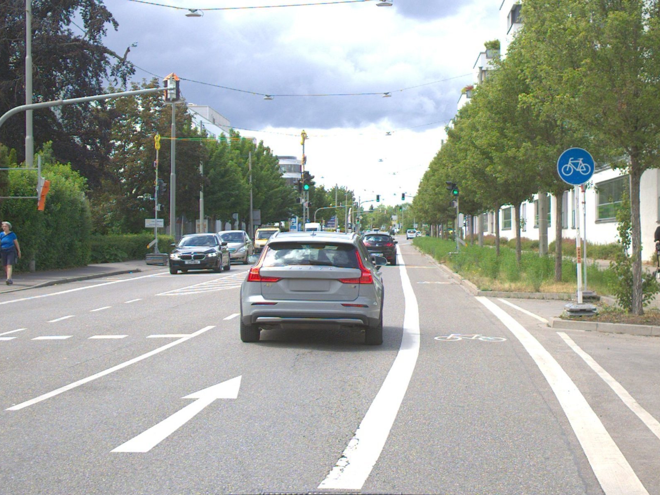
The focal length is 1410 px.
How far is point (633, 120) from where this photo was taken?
21032 millimetres

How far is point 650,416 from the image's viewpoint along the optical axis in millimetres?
11377

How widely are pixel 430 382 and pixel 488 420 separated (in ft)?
9.13

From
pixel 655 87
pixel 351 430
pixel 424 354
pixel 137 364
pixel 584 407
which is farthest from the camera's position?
pixel 655 87

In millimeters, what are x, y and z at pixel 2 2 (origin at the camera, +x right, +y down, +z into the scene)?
(-15490, -11514, 66684)

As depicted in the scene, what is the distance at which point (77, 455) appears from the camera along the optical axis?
9.17 metres

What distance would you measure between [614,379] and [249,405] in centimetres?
434

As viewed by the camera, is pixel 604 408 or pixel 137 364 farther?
pixel 137 364

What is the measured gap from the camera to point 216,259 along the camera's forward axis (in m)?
50.9

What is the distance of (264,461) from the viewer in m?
8.94

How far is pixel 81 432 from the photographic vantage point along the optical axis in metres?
10.4

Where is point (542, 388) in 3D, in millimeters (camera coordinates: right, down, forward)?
(1999, 1321, 13334)

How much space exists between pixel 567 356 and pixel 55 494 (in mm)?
10064

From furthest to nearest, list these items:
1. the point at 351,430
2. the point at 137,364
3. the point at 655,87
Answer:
the point at 655,87
the point at 137,364
the point at 351,430

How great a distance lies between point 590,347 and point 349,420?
7984 millimetres

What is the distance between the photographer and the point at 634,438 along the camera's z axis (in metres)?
10.1

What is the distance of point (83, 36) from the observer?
65.1 meters

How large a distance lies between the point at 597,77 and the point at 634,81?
2.03 ft

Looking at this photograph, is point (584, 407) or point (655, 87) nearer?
point (584, 407)

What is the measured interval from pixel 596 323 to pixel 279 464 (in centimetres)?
1324

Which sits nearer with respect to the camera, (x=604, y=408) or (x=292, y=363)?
(x=604, y=408)

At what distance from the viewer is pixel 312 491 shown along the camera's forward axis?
7.87 m

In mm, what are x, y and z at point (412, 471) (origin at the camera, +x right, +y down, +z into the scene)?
(512, 1380, 8760)
